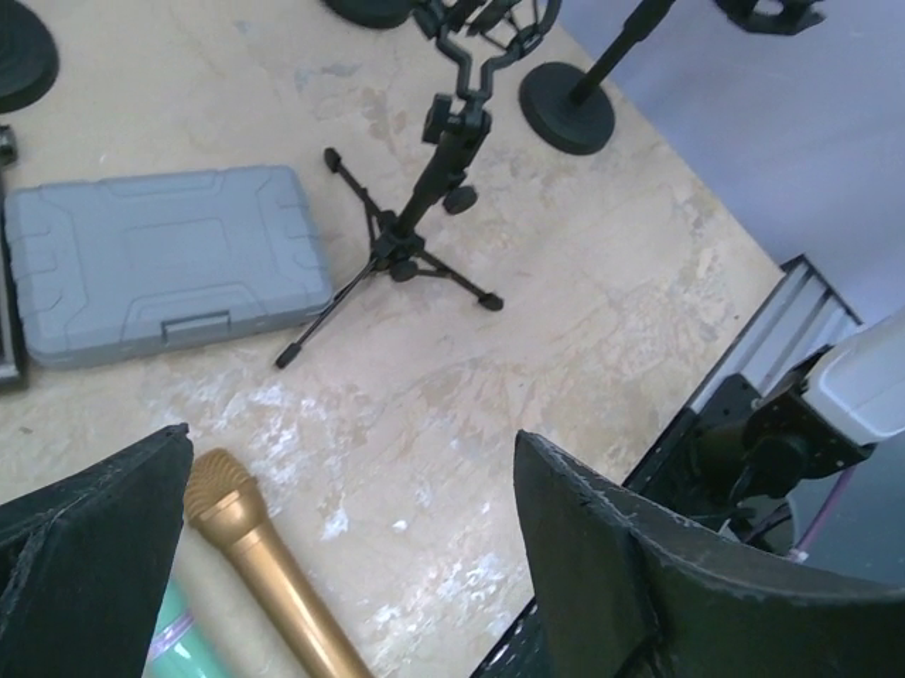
Question: Which side edge of the image, right or left, would the microphone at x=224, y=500 reach if pushed sideways along the longest route out?
Answer: Right.

Question: If I poke the microphone on its right side, will it slide toward the centre of the photo?
Answer: No.

